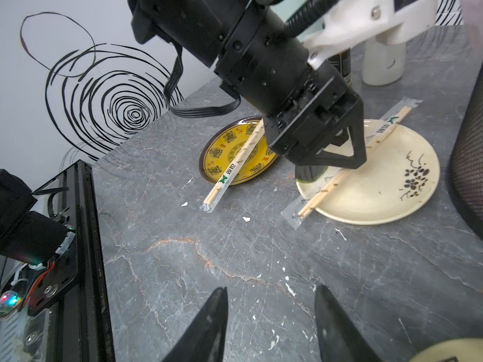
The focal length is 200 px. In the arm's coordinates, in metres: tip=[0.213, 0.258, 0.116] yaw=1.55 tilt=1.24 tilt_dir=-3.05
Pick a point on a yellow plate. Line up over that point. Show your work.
Yellow plate: pixel (224, 150)
Going straight down, the gripper lands at: (310, 335)
Offset right in the image: about -0.119 m
Offset up in the image: about 0.260 m
Image right, in the arm's axes = (cos(yaw), sin(yaw)) = (cos(1.55), sin(1.55)) = (0.021, 1.000)
Image up, in the arm's axes = (-sin(yaw), cos(yaw)) = (-1.000, 0.021)
Move = offset right * image right + offset up * image up = -0.119 * (0.021, 1.000) + 0.260 * (-1.000, 0.021) = (-0.262, -0.114) m
New position = tip + move = (0.213, 0.258) + (-0.262, -0.114) = (-0.049, 0.144) m
Distance to move = sqrt((-0.262)^2 + (-0.114)^2) = 0.286 m
Lined up before the move (within 0.02 m)? 0.286 >= 0.02, so no
